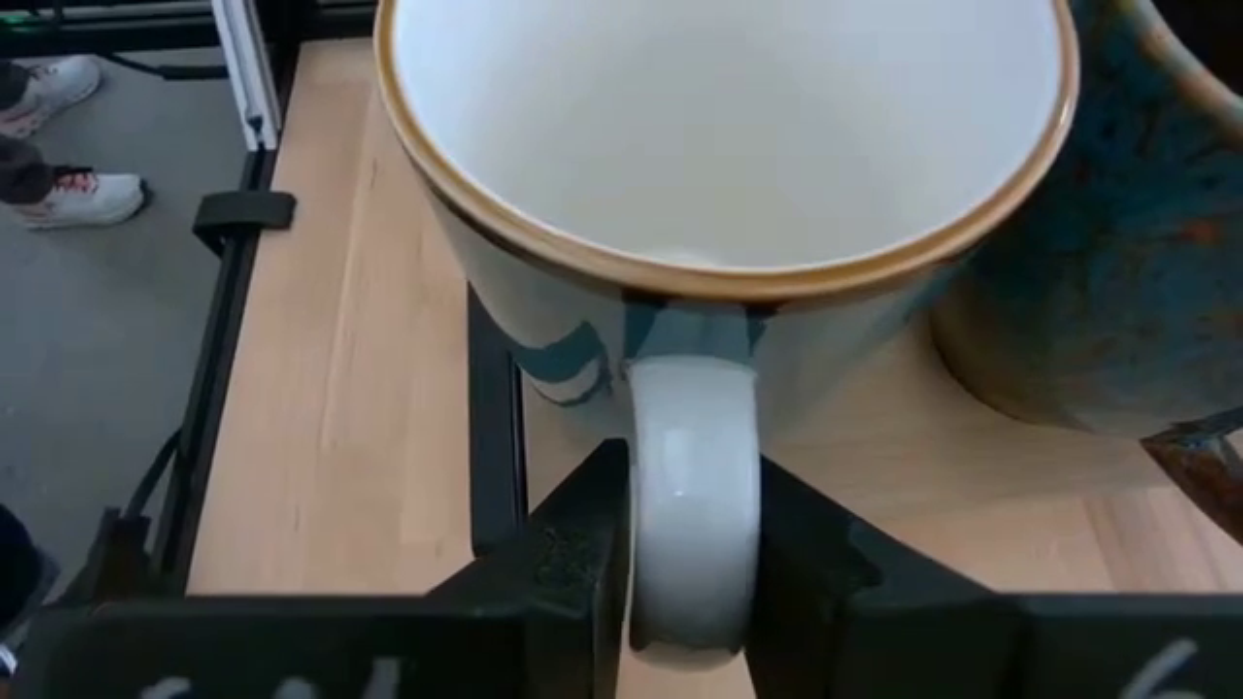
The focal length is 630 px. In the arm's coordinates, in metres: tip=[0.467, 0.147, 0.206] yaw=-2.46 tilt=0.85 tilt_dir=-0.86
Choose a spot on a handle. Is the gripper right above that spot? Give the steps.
Handle: at (696, 443)
Where the gripper would land: (683, 460)
Error right in the picture ~ -0.001 m
Error up in the picture ~ -0.009 m, ignoring height (the point only appears above the landing spot because of the viewpoint)
Picture right, in the arm's axes = (cos(yaw), sin(yaw)) = (cos(-2.46), sin(-2.46)) = (-0.777, -0.630)
Picture up, in the arm's axes = (-sin(yaw), cos(yaw)) = (0.630, -0.777)
Move = error right * picture right + error up * picture up = -0.001 * (-0.777, -0.630) + (-0.009) * (0.630, -0.777) = (-0.005, 0.008) m
New position = tip + move = (0.467, 0.147) + (-0.005, 0.008) = (0.462, 0.155) m
Distance to move = sqrt((-0.005)**2 + 0.008**2) = 0.009 m
Lined up (within 0.02 m)? 0.009 < 0.02, so yes
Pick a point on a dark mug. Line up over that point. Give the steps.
Dark mug: at (1090, 309)
Where the gripper would land: (683, 460)
Error right in the picture ~ 0.081 m
Error up in the picture ~ 0.030 m
Picture right, in the arm's axes = (cos(yaw), sin(yaw)) = (cos(-2.46), sin(-2.46)) = (-0.777, -0.630)
Picture up, in the arm's axes = (-sin(yaw), cos(yaw)) = (0.630, -0.777)
Move = error right * picture right + error up * picture up = 0.081 * (-0.777, -0.630) + 0.030 * (0.630, -0.777) = (-0.044, -0.074) m
New position = tip + move = (0.467, 0.147) + (-0.044, -0.074) = (0.423, 0.073) m
Distance to move = sqrt((-0.044)**2 + (-0.074)**2) = 0.086 m
Lined up to begin with (within 0.02 m)? 0.086 >= 0.02, so no
